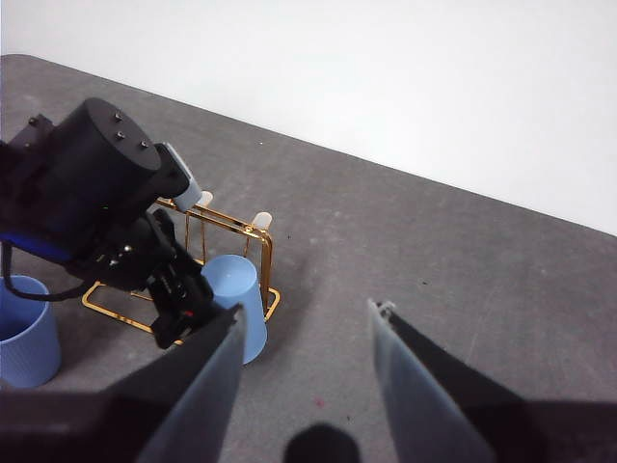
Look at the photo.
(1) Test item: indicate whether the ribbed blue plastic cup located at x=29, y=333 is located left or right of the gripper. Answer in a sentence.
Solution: To bring the tool in line with the ribbed blue plastic cup located at x=29, y=333, nudge it left.
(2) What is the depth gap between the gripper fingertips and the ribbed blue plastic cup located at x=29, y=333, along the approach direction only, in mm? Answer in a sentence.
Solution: Measured along the approach axis, the fingertips are short of the ribbed blue plastic cup located at x=29, y=333 by 229 millimetres.
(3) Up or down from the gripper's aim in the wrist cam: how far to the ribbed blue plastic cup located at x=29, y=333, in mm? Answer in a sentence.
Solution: In the gripper's frame, the ribbed blue plastic cup located at x=29, y=333 sits relative to its pointing line, up or down, at 164 millimetres down.
